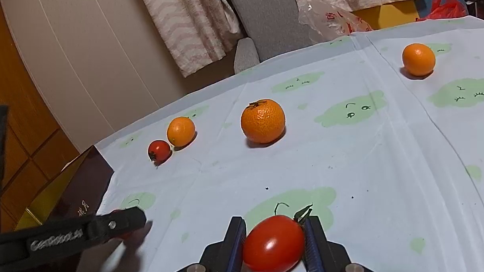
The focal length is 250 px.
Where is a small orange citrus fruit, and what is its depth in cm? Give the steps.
Position in the image: (262, 118)
Edges: (241, 121), (285, 121)
Span in the image = 285 - 241 = 44 px
Physical span: about 3.8 cm
Distance from the camera = focal length * physical span / span in the image = 250 * 3.8 / 44 = 21.6 cm
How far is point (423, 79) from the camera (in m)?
0.204
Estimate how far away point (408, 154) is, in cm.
14.1
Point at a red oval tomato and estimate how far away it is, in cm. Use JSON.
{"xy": [273, 247], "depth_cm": 10.4}
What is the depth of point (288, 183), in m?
0.167
